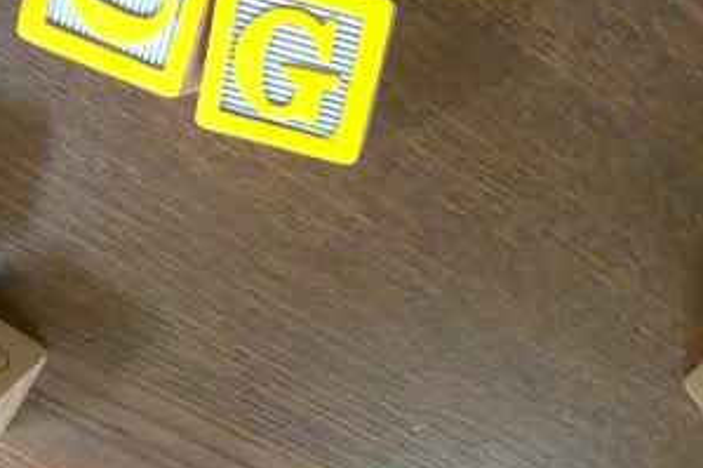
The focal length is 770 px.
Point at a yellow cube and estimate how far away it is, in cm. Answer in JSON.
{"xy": [302, 27], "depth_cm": 13.8}
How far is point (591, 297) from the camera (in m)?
0.190
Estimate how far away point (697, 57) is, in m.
0.170
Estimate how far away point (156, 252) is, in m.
0.188
